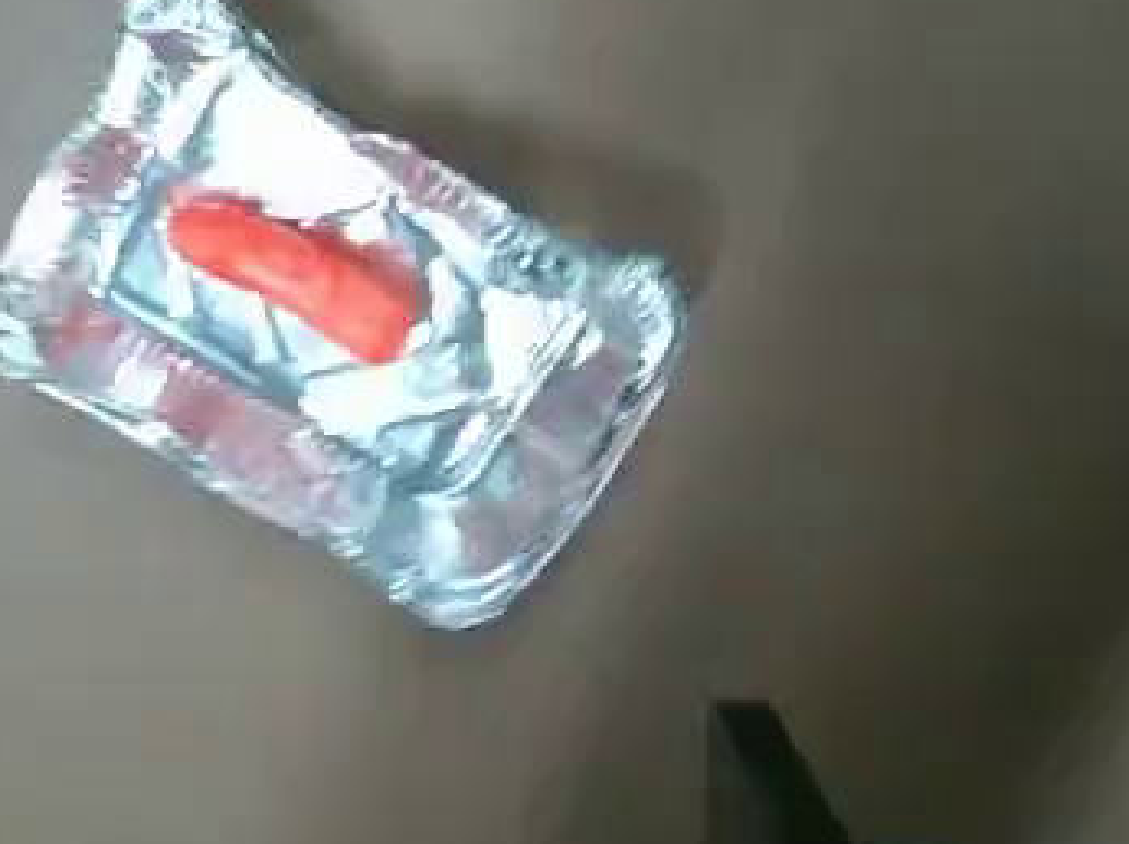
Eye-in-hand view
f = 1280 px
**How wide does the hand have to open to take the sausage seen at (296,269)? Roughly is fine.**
3 centimeters

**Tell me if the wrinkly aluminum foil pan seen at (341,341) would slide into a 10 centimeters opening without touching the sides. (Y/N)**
N

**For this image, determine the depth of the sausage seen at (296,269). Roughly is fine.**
45 centimeters.

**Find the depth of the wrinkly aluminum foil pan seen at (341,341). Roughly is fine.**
It's roughly 46 centimeters from the lens.

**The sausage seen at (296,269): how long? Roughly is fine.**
It comes to about 9 centimeters.

